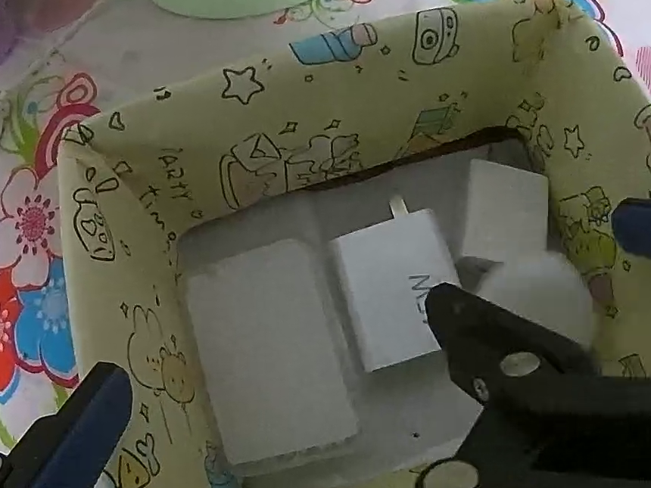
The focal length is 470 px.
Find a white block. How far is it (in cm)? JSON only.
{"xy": [389, 266], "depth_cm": 17.9}
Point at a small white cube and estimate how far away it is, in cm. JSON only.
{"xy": [507, 201], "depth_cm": 18.5}
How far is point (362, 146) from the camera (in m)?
0.186
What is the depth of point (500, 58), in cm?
15.6
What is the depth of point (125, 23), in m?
0.275
